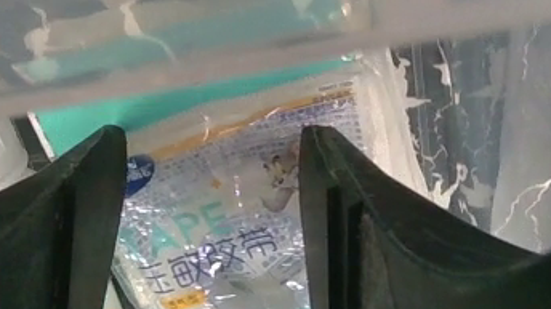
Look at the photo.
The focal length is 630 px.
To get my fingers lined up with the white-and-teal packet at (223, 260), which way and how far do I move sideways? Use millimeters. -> Right: 2mm.
